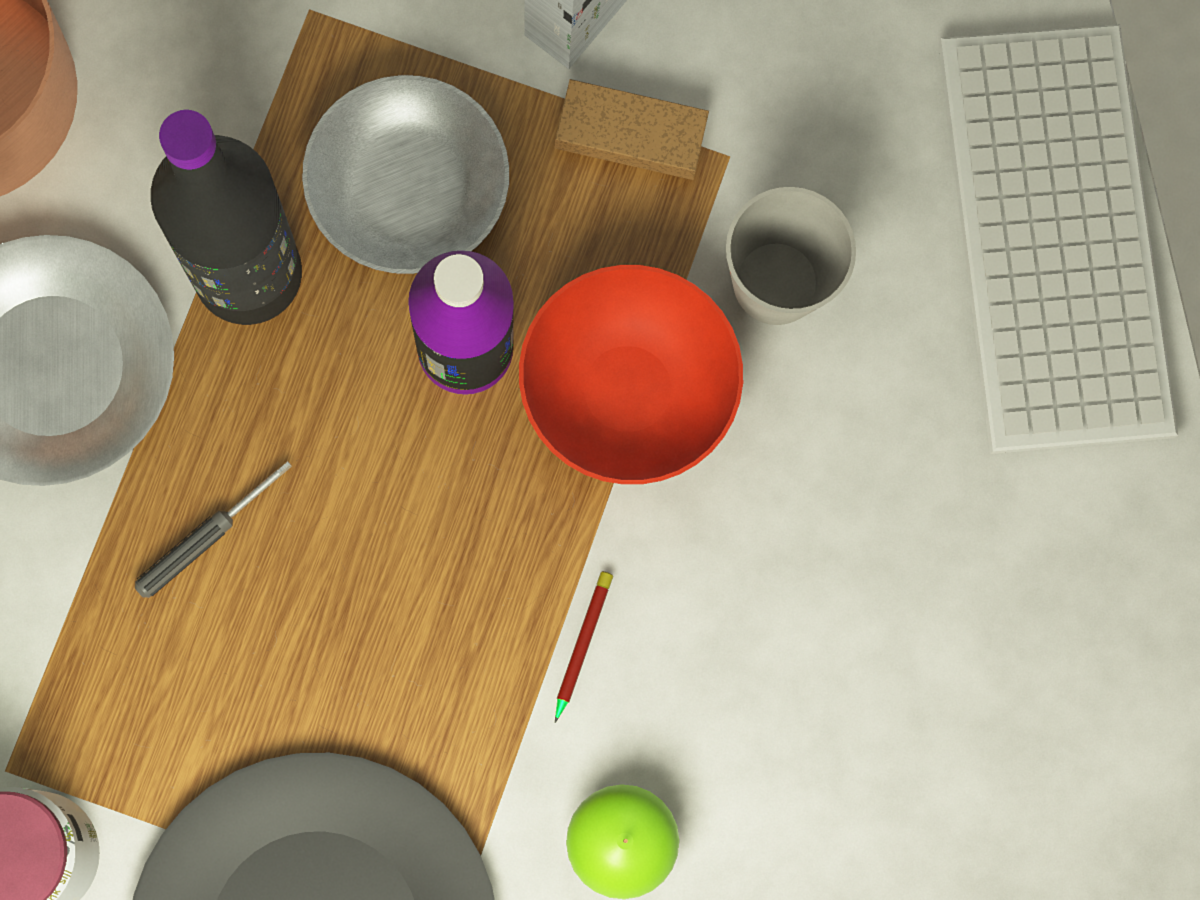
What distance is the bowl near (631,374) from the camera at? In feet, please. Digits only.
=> 5.2
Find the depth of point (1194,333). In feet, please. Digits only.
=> 7.8
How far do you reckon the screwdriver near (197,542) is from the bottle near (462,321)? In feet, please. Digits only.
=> 0.8
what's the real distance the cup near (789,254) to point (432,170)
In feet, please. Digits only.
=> 0.8
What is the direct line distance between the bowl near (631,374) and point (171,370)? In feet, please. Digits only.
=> 1.0
